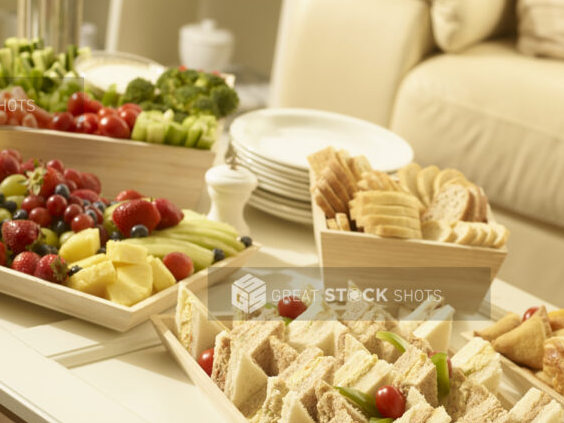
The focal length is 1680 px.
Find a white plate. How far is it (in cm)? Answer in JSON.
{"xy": [313, 137], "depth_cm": 194.8}
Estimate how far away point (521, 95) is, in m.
2.389
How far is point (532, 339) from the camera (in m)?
1.554
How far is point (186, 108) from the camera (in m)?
1.898
